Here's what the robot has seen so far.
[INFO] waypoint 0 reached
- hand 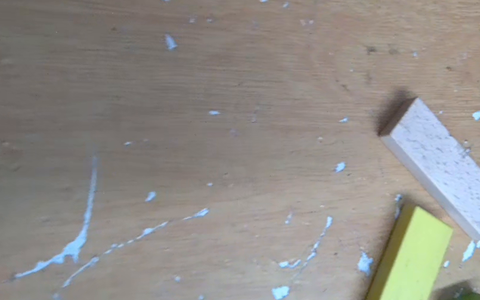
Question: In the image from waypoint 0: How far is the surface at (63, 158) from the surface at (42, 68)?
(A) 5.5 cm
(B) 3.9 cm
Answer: B

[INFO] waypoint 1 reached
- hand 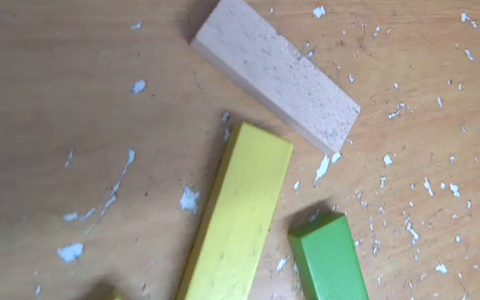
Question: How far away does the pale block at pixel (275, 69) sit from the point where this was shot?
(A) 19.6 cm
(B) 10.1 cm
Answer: A

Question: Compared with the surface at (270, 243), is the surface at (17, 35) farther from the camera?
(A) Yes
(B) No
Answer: B

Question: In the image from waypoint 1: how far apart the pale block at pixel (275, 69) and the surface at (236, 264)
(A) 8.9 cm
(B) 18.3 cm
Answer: A

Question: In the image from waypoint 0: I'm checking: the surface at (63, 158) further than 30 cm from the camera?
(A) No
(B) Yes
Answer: A

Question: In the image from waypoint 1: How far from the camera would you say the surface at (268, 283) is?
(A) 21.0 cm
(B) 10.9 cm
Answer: A

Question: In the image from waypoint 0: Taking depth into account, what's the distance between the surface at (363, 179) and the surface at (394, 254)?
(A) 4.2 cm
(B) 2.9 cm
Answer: A

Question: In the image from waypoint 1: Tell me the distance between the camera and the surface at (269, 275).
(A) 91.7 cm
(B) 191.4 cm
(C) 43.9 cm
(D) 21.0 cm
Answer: D

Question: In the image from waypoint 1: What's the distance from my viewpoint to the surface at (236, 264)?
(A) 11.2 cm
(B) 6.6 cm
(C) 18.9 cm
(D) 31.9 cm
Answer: C

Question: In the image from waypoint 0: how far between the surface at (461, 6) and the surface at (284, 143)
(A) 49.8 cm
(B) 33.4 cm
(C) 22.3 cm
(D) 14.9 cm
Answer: D

